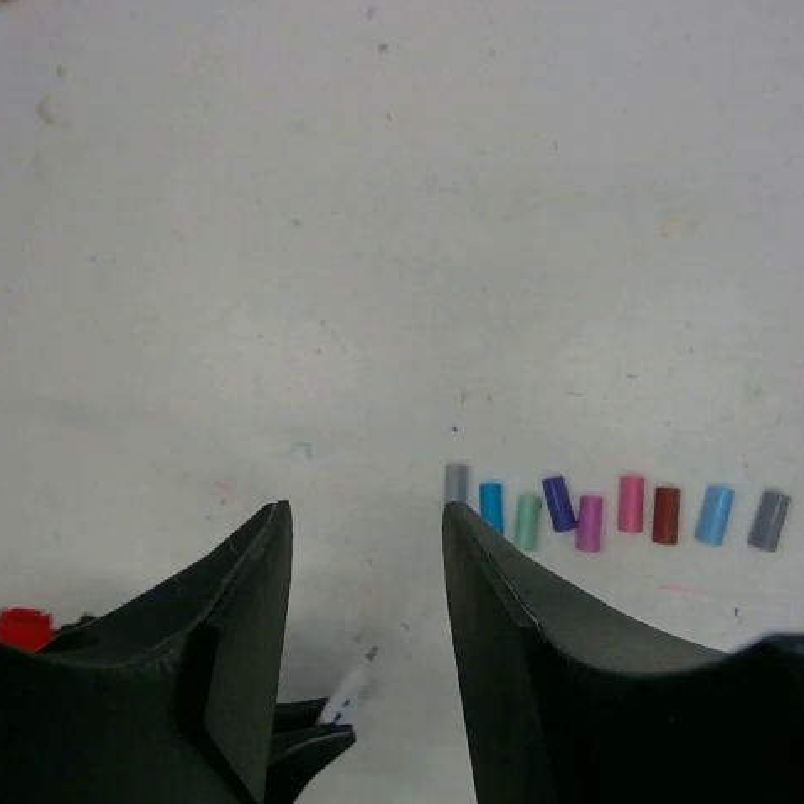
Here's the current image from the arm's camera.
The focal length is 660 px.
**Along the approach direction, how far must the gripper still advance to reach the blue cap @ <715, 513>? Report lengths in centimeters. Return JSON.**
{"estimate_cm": 9.6}

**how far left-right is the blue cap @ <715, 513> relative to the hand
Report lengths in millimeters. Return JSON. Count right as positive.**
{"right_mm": 181}

